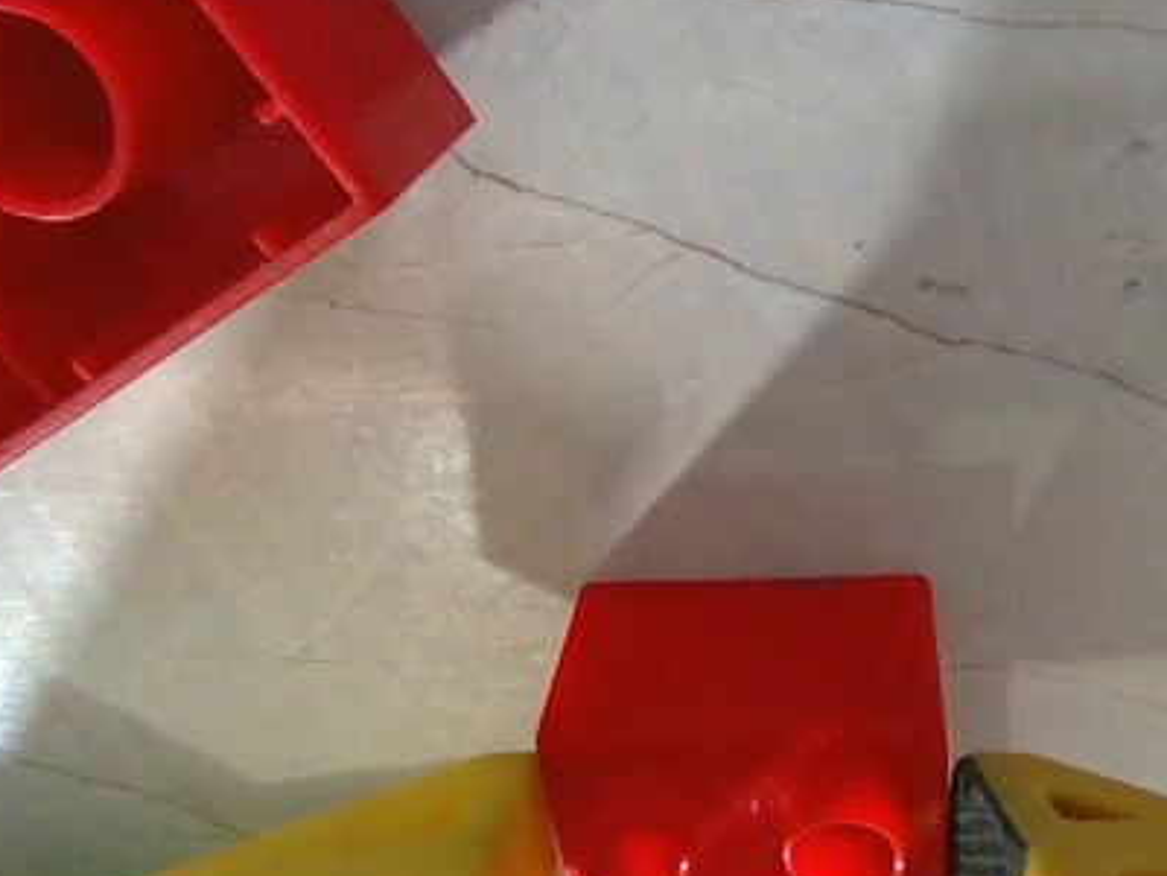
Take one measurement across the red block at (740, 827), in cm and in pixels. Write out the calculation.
Physical size ≈ 3.0 cm
Edge pixels: (555, 827), (946, 827)
Size in pixels = 946 − 555 = 391 px
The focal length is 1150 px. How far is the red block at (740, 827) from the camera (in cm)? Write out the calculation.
Distance = focal length × physical size / size in pixels = 1150 × 3.0 / 391 = 8.8 cm
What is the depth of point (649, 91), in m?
0.08
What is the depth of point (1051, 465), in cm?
9.6
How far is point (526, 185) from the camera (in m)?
0.09
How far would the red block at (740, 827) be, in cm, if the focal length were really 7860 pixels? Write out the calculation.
Distance = focal length × physical size / size in pixels = 7860 × 3.0 / 391 = 60.3 cm
